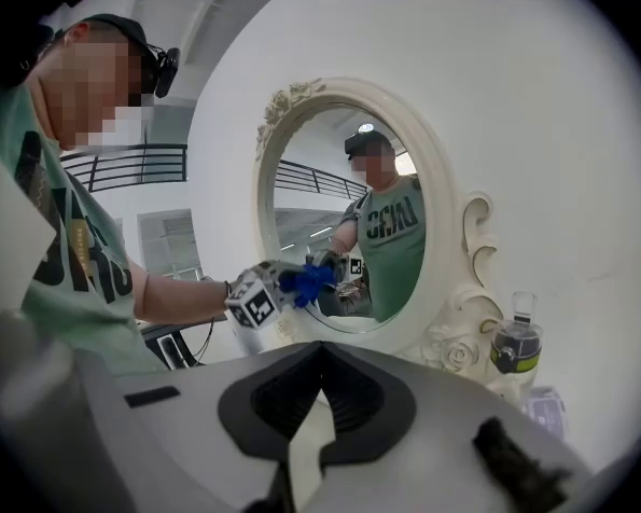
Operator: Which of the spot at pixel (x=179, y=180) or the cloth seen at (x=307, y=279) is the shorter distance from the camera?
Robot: It's the cloth seen at (x=307, y=279).
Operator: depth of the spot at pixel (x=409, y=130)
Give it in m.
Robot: Close to 0.178 m.
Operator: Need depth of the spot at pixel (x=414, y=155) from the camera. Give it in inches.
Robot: It's roughly 7.3 in from the lens.
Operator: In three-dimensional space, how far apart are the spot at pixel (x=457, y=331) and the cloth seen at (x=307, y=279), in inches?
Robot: roughly 12.2 in
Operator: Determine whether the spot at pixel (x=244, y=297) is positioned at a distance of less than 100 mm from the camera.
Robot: no
